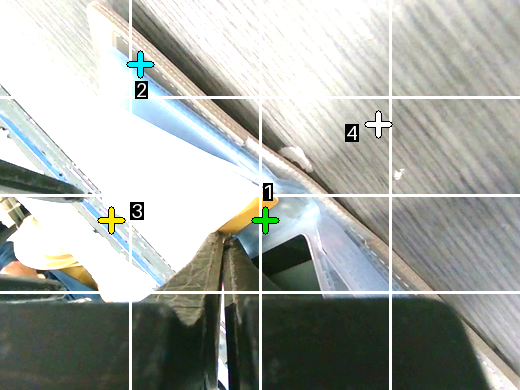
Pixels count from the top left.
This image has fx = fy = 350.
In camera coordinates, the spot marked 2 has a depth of 3.8 inches.
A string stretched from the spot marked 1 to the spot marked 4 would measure 1.9 inches.
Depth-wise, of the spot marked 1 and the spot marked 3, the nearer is the spot marked 1.
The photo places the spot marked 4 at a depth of 3.0 inches.
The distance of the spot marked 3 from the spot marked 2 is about 8.5 inches.
